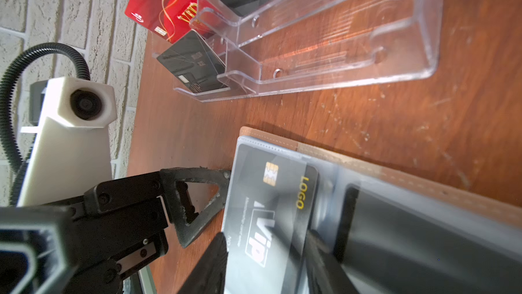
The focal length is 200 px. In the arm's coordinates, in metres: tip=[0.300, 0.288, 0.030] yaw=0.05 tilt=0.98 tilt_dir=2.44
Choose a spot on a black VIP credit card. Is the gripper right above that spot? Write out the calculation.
Black VIP credit card: pixel (268, 202)
Going straight down, the gripper lands at: (279, 236)
Gap right in the picture: about -0.010 m
Gap up in the picture: about 0.015 m
Picture right, in the arm's axes = (cos(yaw), sin(yaw)) = (cos(0.05), sin(0.05)) = (0.999, 0.050)
Picture up, in the arm's axes = (-sin(yaw), cos(yaw)) = (-0.050, 0.999)
Move = gap right * picture right + gap up * picture up = -0.010 * (0.999, 0.050) + 0.015 * (-0.050, 0.999) = (-0.011, 0.014) m
Target = tip + move = (0.300, 0.288) + (-0.011, 0.014) = (0.289, 0.302) m
Distance to move = sqrt((-0.011)^2 + 0.014^2) = 0.018 m
Lined up (within 0.02 m)? 0.018 < 0.02, so yes
